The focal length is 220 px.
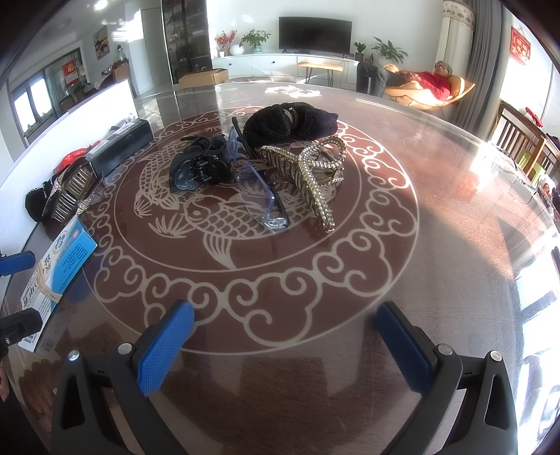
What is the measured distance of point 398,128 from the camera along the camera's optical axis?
0.864 feet

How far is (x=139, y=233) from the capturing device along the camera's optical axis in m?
0.145

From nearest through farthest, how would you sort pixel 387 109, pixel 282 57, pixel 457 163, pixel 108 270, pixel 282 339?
pixel 282 339
pixel 108 270
pixel 457 163
pixel 387 109
pixel 282 57

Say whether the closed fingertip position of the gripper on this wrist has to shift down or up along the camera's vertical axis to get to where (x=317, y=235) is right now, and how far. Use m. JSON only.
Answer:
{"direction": "up", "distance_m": 0.040}

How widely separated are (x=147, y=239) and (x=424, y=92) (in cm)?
189.2

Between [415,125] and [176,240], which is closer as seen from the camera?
[176,240]

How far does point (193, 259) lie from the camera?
0.435ft

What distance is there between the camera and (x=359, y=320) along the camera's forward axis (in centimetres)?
11.0

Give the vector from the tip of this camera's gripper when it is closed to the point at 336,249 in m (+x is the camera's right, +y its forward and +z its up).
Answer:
(0.034, 0.008, 0.031)

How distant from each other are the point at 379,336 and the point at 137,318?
145 millimetres

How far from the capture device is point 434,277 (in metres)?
0.123

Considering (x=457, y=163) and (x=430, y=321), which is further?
(x=457, y=163)

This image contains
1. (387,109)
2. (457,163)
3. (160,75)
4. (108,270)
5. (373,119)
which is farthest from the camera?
(160,75)

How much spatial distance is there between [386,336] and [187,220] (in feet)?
0.502

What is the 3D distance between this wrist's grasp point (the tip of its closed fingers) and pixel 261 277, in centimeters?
2.1

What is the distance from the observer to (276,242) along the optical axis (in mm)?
141

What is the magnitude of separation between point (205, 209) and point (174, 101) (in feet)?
1.316

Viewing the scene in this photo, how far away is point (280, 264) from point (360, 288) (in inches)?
2.00

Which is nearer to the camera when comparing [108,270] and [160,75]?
[108,270]

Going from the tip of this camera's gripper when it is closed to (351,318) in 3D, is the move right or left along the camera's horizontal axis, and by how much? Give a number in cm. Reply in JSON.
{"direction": "right", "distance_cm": 3.7}

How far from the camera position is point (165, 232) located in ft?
0.478

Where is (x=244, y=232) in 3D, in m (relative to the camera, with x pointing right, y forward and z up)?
(-0.027, 0.146, 0.006)

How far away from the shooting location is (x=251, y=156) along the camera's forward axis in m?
0.193

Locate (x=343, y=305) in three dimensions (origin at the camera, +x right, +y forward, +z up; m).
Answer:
(0.034, 0.115, -0.037)

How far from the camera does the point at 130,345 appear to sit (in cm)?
6.2

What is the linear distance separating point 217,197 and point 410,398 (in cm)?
19.4

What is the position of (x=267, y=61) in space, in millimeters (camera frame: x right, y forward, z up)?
(-204, 1982, 2219)
